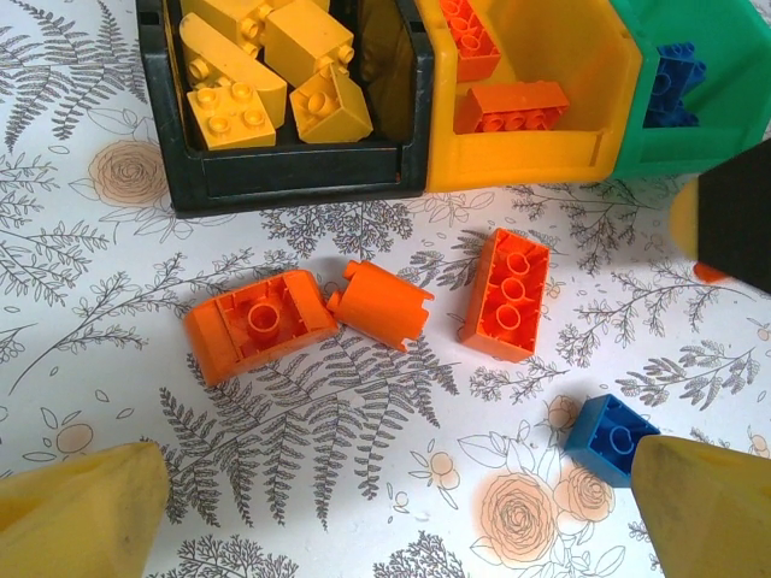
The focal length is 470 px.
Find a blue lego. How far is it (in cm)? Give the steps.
Pixel: (608, 430)
Endpoints: (589, 469), (631, 410)
Size in pixels = sqrt((631 - 589)**2 + (469 - 410)**2) = 72 px
True size ~ 3.5 cm
Depth = focal length * true size / size in pixels = 470 * 3.5 / 72 = 22.8 cm
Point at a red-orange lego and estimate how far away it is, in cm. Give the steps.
Pixel: (249, 325)
Endpoints: (193, 350), (321, 297)
Size in pixels = sqrt((321 - 193)**2 + (350 - 297)**2) = 139 px
True size ~ 5.9 cm
Depth = focal length * true size / size in pixels = 470 * 5.9 / 139 = 19.9 cm
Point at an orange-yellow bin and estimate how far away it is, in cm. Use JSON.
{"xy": [574, 42], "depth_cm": 27.7}
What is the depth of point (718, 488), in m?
0.070
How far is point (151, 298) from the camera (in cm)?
21.5
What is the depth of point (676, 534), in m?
0.081
